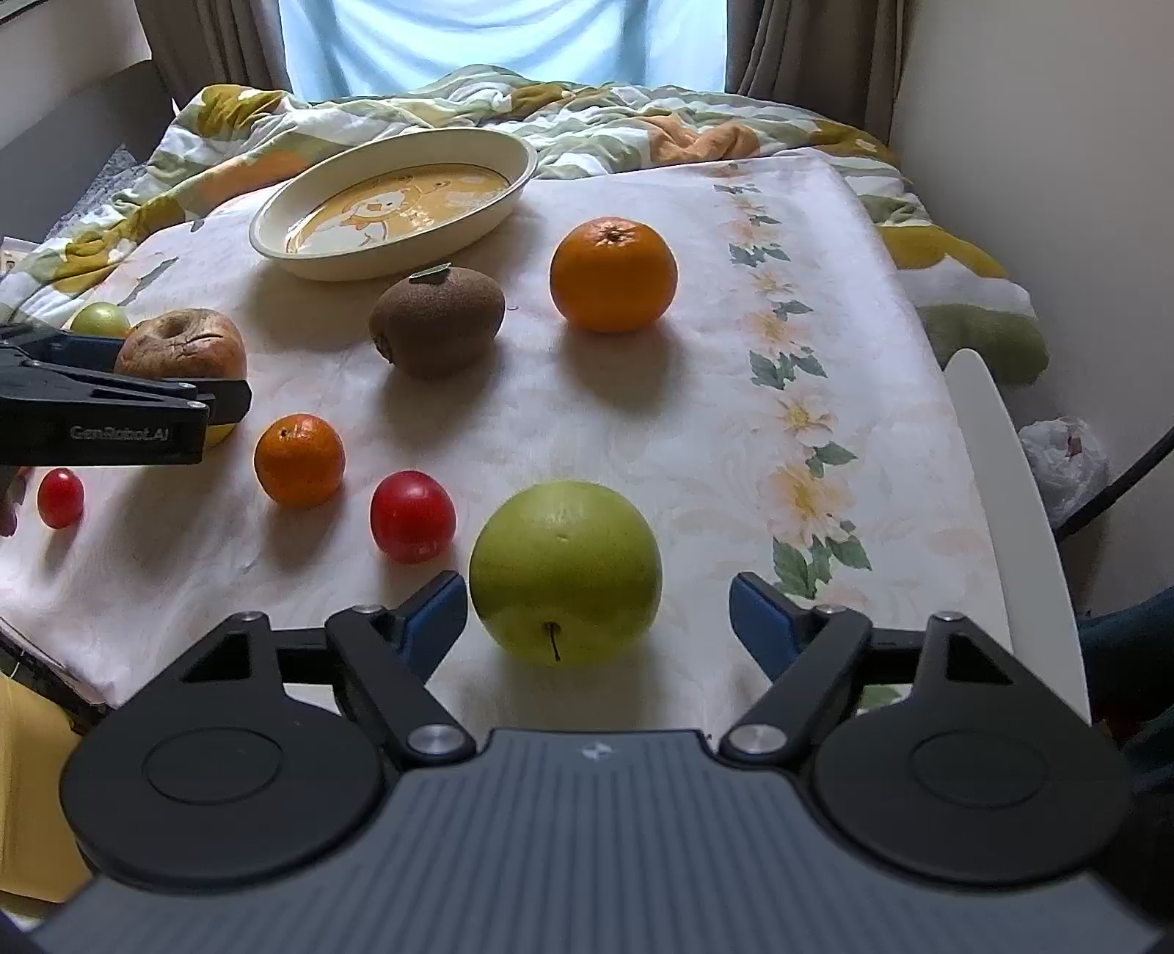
1. If the goal is to get the cream plate near x=389, y=207 nearer the photo's vertical midline, should I tap its left or right side?
Left
2. With +z pointing forward from the camera, does the kiwi have the greater z coordinate compared with the green apple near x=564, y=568?
Yes
